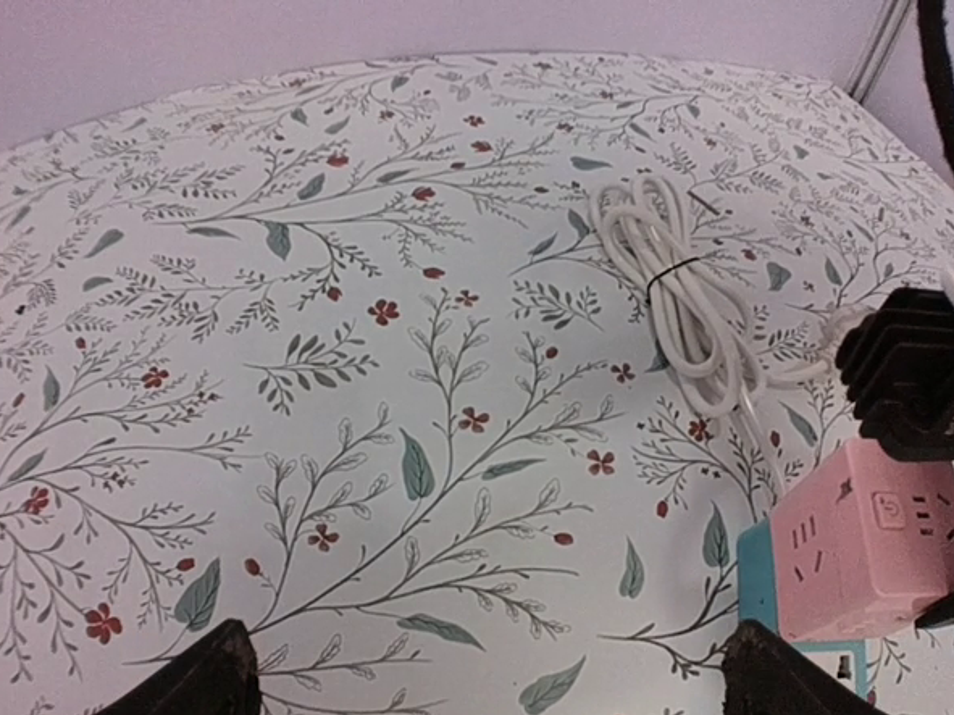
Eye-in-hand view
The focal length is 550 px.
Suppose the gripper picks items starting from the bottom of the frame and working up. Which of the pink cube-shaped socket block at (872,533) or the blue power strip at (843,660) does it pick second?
the pink cube-shaped socket block
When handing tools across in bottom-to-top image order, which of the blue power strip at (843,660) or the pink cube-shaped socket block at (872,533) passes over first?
the blue power strip
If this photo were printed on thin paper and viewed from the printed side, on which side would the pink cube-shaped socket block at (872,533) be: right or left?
right
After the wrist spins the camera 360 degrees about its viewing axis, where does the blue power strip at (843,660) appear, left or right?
right
